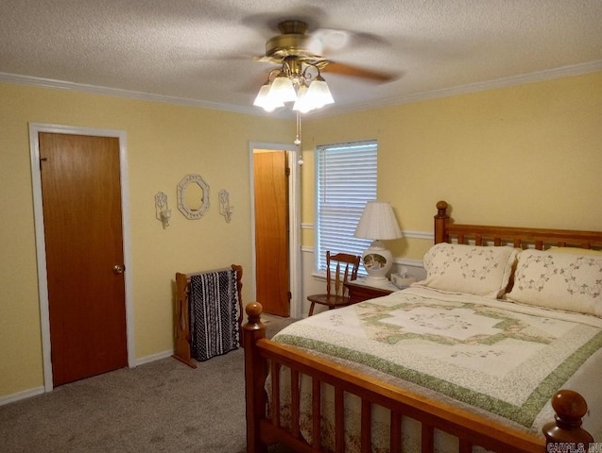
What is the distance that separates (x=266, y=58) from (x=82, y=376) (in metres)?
2.87

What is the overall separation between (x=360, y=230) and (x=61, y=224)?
7.92ft

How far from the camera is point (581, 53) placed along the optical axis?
2660mm

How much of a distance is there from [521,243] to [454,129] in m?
1.06

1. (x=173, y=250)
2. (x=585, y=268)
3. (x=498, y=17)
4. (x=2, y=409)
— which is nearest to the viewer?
(x=498, y=17)

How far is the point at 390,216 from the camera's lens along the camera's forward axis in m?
3.81

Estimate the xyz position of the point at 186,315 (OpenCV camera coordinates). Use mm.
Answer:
(-991, 774, 3775)

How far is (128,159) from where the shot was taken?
142 inches

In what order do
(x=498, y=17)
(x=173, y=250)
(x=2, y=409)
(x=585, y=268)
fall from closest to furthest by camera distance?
(x=498, y=17) → (x=585, y=268) → (x=2, y=409) → (x=173, y=250)

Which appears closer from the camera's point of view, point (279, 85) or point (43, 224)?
point (279, 85)

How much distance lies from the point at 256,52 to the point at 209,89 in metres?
1.06

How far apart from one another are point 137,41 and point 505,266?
2694mm

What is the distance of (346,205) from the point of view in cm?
453

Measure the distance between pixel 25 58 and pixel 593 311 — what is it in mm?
3658

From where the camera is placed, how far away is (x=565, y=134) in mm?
3039

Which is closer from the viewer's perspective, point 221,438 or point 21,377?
point 221,438

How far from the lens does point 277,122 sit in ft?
15.4

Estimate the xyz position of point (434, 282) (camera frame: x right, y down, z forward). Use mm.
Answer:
(975, 411, 3183)

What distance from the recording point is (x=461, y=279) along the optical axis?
3.06m

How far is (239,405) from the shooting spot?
307cm

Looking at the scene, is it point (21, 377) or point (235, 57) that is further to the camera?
point (21, 377)

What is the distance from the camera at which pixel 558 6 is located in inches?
76.7

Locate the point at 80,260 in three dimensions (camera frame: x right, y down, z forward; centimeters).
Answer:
(-173, 26, 342)
